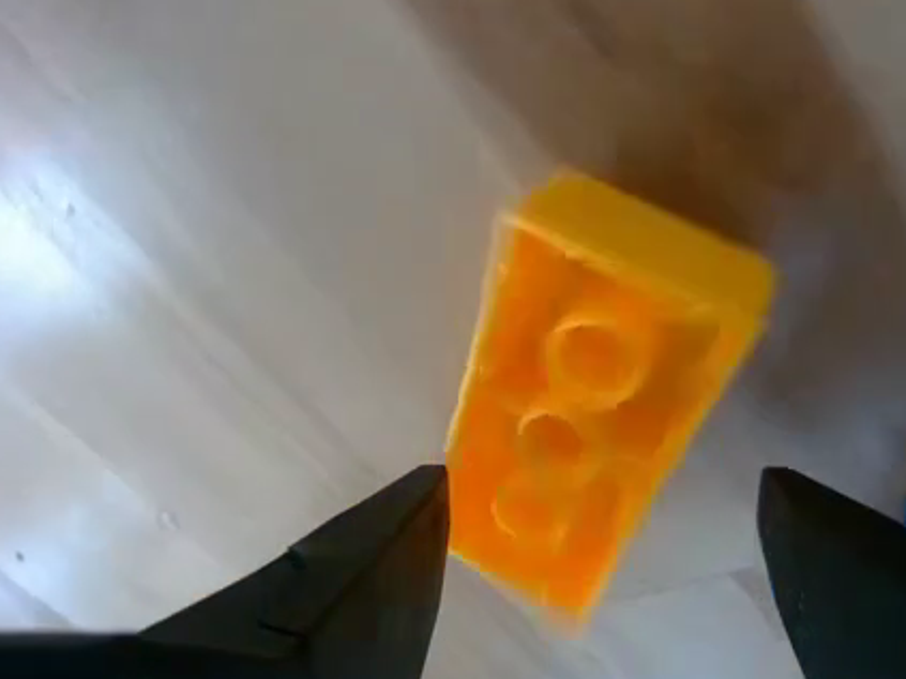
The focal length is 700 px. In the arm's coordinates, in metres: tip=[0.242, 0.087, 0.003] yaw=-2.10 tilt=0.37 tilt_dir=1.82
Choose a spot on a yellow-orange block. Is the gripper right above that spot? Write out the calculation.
Yellow-orange block: pixel (592, 397)
Where the gripper would land: (617, 502)
Error right in the image ≈ -0.003 m
Error up in the image ≈ 0.026 m
Image right, in the arm's axes = (cos(yaw), sin(yaw)) = (cos(-2.10), sin(-2.10)) = (-0.505, -0.863)
Image up, in the arm's axes = (-sin(yaw), cos(yaw)) = (0.863, -0.505)
Move = error right × image right + error up × image up = -0.003 × (-0.505, -0.863) + 0.026 × (0.863, -0.505) = (0.024, -0.011) m
Goal = tip + move = (0.242, 0.087) + (0.024, -0.011) = (0.266, 0.076) m
Distance to move = √(0.024² + (-0.011)²) = 0.026 m
Lined up (within 0.02 m)? 0.026 ≥ 0.02, so no
